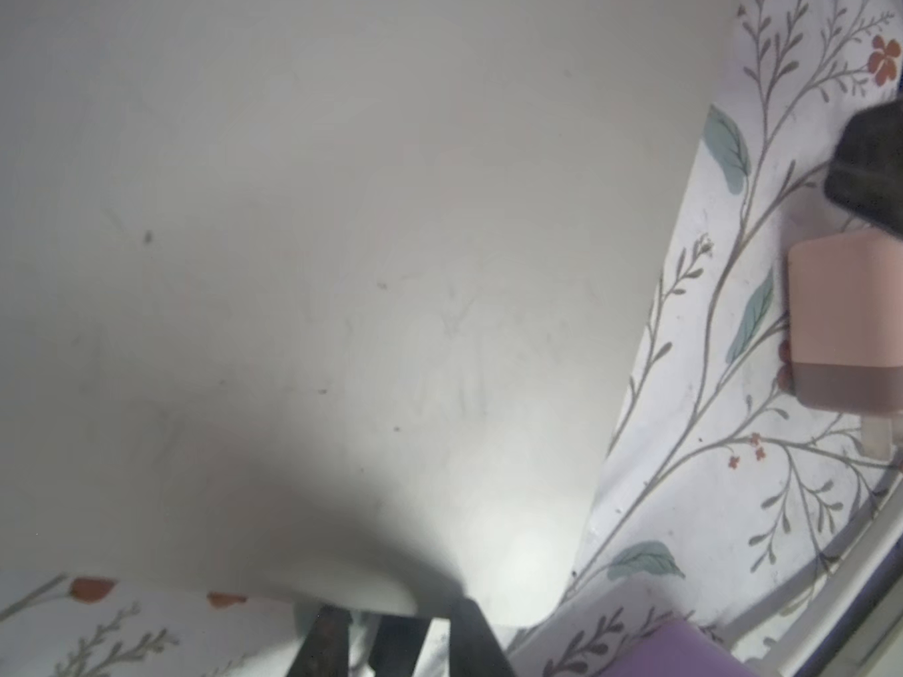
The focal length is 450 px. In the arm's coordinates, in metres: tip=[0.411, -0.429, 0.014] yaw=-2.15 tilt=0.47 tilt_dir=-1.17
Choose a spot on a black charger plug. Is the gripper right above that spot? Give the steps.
Black charger plug: at (398, 648)
Going straight down, the gripper lands at: (411, 622)
Gap right in the picture ≈ -0.004 m
Gap up in the picture ≈ -0.004 m
Picture right, in the arm's axes = (cos(yaw), sin(yaw)) = (cos(-2.15), sin(-2.15)) = (-0.547, -0.837)
Picture up, in the arm's axes = (-sin(yaw), cos(yaw)) = (0.837, -0.547)
Move = gap right × picture right + gap up × picture up = -0.004 × (-0.547, -0.837) + (-0.004) × (0.837, -0.547) = (-0.001, 0.006) m
Target = tip + move = (0.411, -0.429) + (-0.001, 0.006) = (0.410, -0.423) m
Length of the move = √((-0.001)² + 0.006²) = 0.006 m
Lined up (within 0.02 m)? 0.006 < 0.02, so yes
